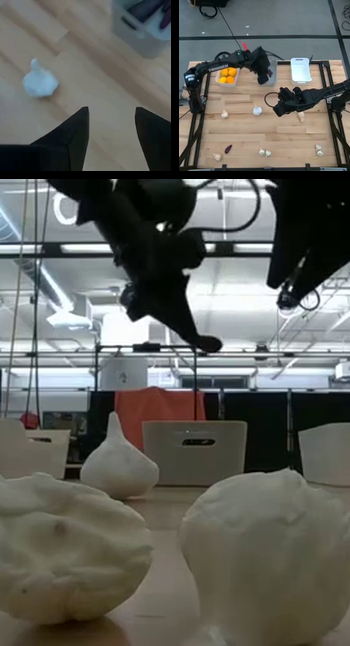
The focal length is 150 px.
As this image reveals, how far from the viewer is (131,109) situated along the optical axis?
11.32 inches

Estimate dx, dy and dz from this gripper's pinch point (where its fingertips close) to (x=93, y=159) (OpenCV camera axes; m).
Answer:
(-0.006, 0.110, 0.161)

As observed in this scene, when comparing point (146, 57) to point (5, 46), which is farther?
point (5, 46)

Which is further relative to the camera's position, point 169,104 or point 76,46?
point 76,46

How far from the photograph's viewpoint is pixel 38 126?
29.5 cm

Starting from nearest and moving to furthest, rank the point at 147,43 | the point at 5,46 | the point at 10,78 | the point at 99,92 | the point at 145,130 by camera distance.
the point at 145,130
the point at 147,43
the point at 99,92
the point at 10,78
the point at 5,46

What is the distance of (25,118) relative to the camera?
0.992 feet

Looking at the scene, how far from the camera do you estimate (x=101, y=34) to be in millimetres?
344

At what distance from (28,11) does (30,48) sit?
0.10 m

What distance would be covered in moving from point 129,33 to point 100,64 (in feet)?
0.28

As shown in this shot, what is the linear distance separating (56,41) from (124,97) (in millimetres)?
189

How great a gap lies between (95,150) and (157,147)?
0.22 meters

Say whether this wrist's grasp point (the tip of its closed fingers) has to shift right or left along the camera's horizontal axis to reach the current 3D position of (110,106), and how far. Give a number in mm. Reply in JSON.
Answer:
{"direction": "right", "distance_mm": 28}

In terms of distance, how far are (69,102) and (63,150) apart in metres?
0.25

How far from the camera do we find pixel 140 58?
0.32 meters

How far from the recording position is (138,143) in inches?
10.57

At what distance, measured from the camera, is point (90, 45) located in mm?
338

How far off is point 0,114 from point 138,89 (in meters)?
0.27

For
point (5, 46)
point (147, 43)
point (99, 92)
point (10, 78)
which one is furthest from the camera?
point (5, 46)

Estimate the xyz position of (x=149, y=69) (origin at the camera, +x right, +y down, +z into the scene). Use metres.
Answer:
(0.132, -0.032, 0.309)

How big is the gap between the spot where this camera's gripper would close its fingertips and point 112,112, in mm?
188

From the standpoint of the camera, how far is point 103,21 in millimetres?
354

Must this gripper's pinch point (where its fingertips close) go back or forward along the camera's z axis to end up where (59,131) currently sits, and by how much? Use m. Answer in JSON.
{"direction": "back", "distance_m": 0.037}

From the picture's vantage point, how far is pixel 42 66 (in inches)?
13.09

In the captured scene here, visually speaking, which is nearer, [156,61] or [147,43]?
[147,43]

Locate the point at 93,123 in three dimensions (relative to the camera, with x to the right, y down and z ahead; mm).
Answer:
(15, 71, 287)

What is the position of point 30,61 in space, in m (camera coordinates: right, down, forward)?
(-0.116, -0.052, 0.339)
